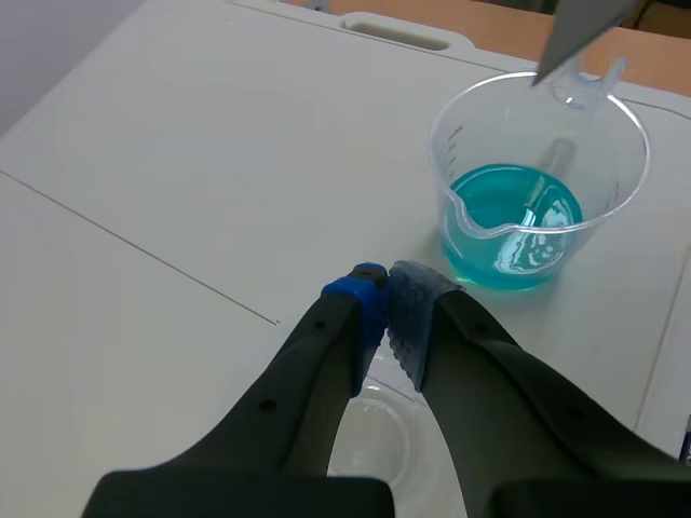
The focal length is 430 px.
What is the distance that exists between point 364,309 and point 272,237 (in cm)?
20.6

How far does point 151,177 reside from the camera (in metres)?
0.35

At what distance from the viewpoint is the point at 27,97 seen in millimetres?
476

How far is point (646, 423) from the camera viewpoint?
21.4 centimetres

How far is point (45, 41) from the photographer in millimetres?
460

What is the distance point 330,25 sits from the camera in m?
0.40

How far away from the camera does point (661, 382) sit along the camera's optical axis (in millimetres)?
221

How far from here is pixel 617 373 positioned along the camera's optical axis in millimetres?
226

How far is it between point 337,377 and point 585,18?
0.369 ft

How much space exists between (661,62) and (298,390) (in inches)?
27.76

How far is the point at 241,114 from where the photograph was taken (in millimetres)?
363

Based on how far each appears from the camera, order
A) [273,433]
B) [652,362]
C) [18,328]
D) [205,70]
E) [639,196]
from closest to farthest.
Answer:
[273,433] → [652,362] → [639,196] → [18,328] → [205,70]

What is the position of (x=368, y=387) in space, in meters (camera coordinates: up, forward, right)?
(-0.069, 0.244, 0.011)

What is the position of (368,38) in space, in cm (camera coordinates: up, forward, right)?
(20.8, 38.3, 1.8)

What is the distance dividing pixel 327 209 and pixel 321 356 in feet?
0.76

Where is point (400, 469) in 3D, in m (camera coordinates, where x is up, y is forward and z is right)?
(-0.107, 0.222, 0.027)

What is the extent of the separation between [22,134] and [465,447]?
1.574 ft

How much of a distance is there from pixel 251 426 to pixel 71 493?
25.4cm

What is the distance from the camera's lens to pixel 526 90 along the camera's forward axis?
0.741 feet

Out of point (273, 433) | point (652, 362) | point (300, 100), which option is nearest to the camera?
point (273, 433)

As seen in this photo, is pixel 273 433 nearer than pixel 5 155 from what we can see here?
Yes

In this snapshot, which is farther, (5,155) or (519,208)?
(5,155)

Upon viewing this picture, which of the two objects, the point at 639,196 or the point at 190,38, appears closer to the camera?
the point at 639,196
